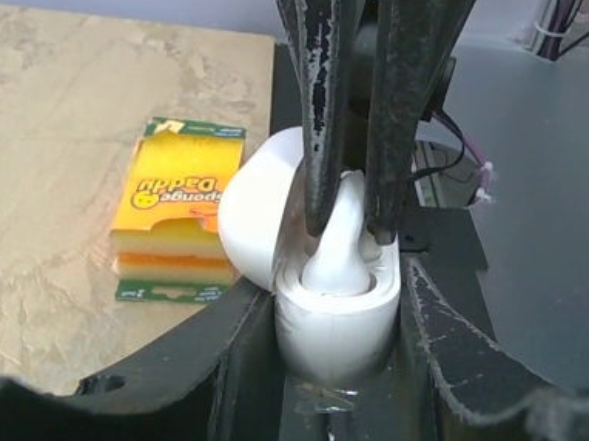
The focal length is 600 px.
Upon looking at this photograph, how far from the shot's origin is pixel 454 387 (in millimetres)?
71

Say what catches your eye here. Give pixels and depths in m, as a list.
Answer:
- sponge pack [178,205]: 0.387 m
- earbud [339,255]: 0.110 m
- white charging case [333,340]: 0.108 m

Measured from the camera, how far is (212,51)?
25.01 inches

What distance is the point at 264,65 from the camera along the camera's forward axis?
0.625 m

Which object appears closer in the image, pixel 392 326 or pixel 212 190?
pixel 392 326

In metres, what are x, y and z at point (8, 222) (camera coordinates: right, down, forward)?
(-0.190, 0.000, 0.430)

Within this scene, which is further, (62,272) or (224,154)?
(224,154)

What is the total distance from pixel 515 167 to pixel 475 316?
7.53 inches

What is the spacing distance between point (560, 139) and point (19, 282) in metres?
0.479

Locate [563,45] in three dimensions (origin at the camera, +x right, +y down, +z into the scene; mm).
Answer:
(336, -219, 703)

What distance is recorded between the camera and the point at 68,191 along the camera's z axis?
0.458 meters

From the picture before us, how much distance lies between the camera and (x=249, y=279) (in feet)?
0.402

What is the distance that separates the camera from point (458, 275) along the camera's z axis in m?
0.421

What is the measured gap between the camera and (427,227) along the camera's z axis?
0.454m

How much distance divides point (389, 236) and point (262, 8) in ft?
2.102

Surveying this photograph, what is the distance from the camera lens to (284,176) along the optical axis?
0.380 ft

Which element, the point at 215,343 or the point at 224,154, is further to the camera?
the point at 224,154

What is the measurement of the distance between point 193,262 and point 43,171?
15.9cm
